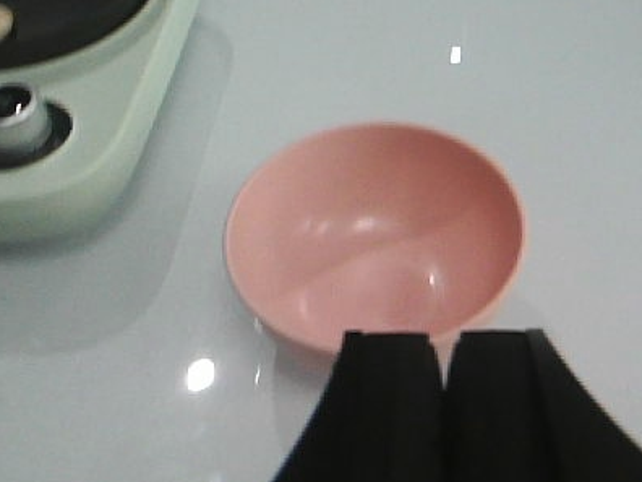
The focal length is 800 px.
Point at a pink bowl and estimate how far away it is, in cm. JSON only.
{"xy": [375, 228], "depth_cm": 40.4}
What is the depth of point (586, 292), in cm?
40.9
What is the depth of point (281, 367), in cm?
37.5
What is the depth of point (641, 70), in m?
0.546
